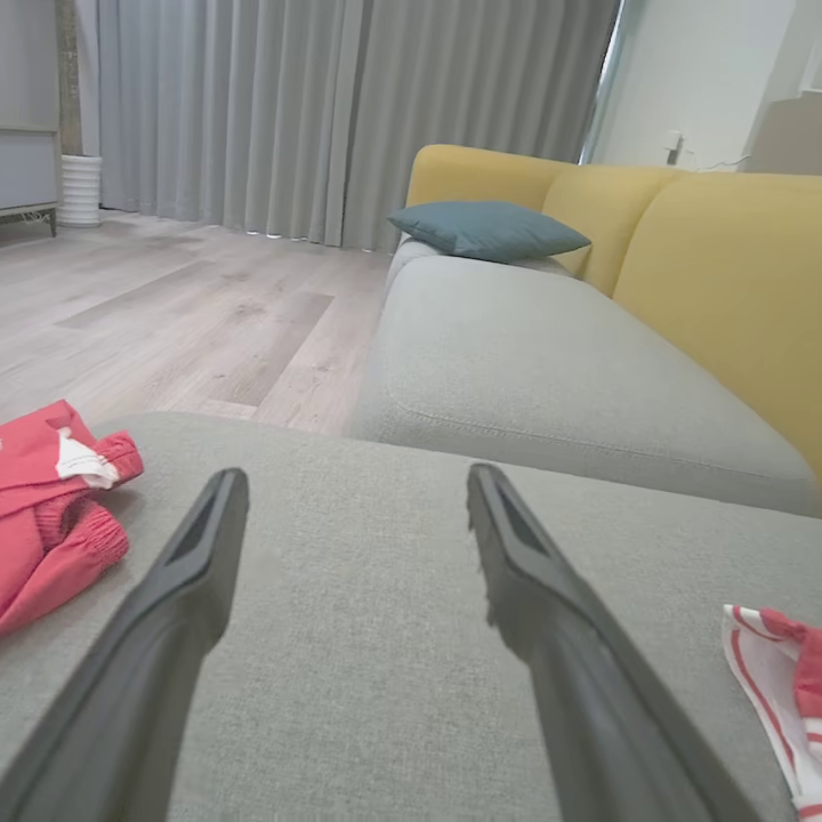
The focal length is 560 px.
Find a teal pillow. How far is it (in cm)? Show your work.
Location: (498, 232)
Opposite edges: (403, 231), (575, 231)
Size in pixels = 575 - 403 = 172 px
Physical size: about 53.2 cm
Depth = focal length * physical size / size in pixels = 560 * 53.2 / 172 = 173.2 cm
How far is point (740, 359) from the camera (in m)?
0.911
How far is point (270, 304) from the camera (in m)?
2.191
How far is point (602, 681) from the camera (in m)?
0.064
